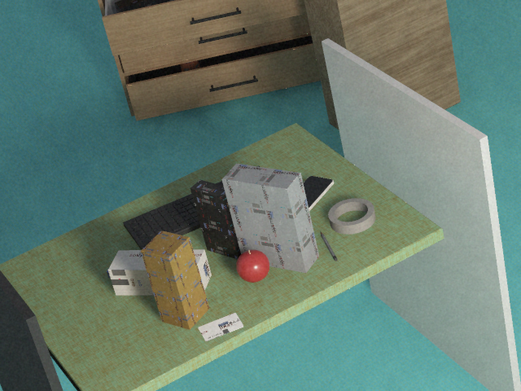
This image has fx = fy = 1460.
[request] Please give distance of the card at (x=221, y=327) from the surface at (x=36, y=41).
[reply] 3.01 meters
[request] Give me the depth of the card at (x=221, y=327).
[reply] 3.04 meters
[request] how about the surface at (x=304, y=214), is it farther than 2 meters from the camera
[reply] yes
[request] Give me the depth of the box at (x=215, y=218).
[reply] 3.19 meters
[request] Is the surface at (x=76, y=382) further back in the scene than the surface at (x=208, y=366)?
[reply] no
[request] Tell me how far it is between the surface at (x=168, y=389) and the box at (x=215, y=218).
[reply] 0.84 meters
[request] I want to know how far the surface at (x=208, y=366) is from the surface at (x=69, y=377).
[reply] 0.94 meters
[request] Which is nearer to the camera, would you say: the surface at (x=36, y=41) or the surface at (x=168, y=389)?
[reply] the surface at (x=168, y=389)
